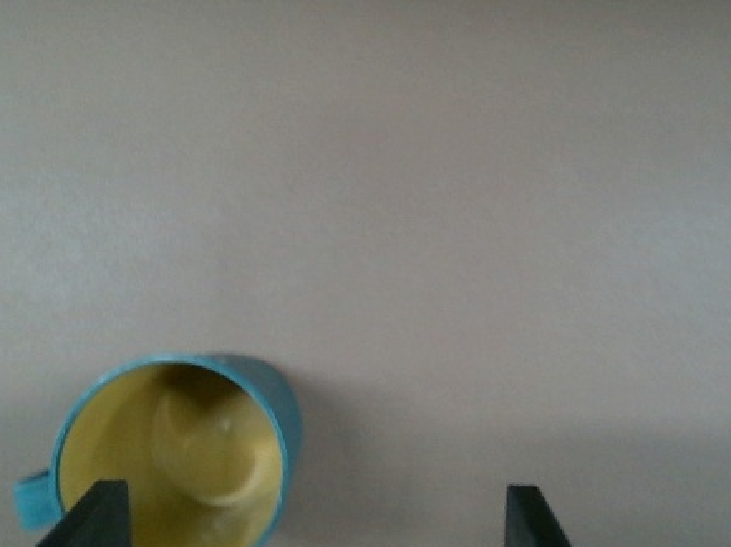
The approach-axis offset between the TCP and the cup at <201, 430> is 151mm.
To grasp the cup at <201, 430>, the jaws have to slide left.
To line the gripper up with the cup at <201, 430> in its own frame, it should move 69mm to the left and 39mm down.
